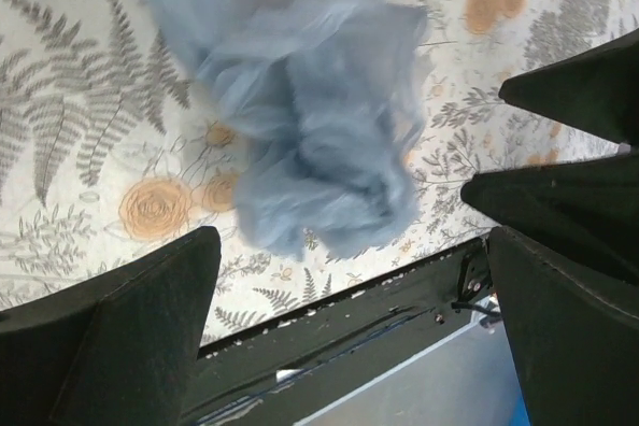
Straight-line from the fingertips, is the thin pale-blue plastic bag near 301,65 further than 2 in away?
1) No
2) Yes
2) Yes
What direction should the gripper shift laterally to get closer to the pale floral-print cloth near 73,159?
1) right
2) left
2) left
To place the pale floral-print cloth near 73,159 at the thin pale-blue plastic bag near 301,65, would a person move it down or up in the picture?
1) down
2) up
2) up
